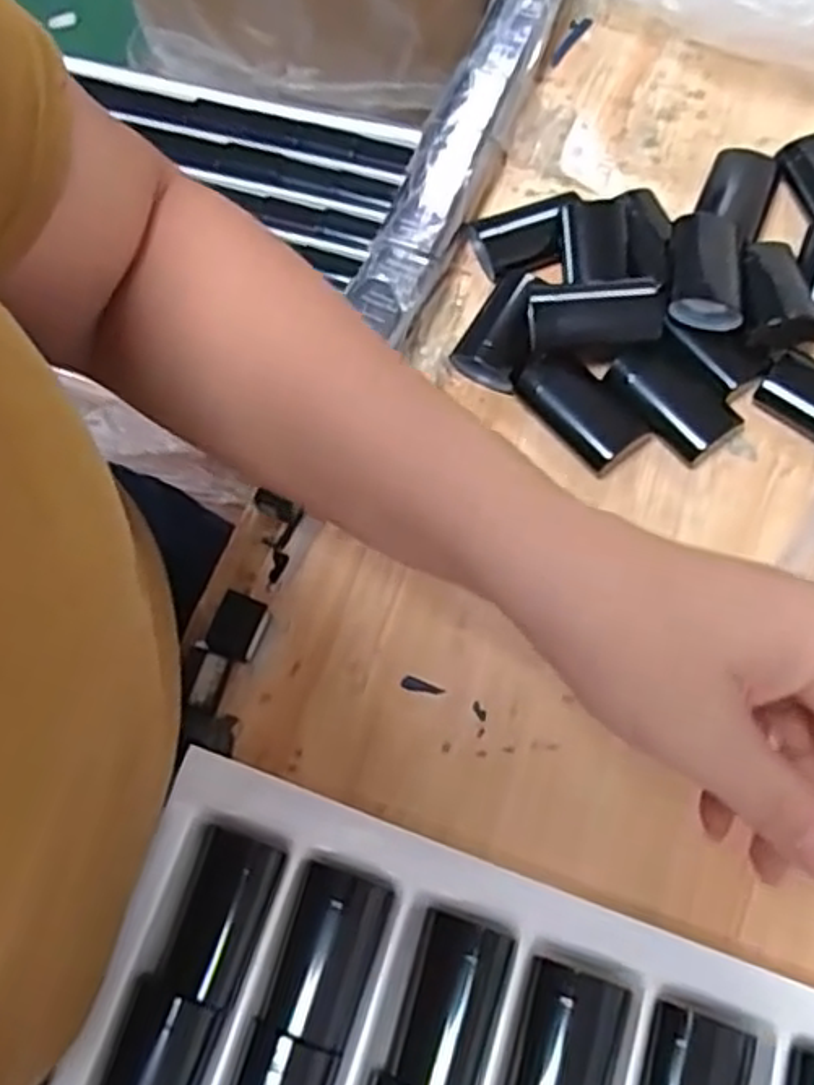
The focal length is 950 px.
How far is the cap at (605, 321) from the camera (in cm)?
44.4
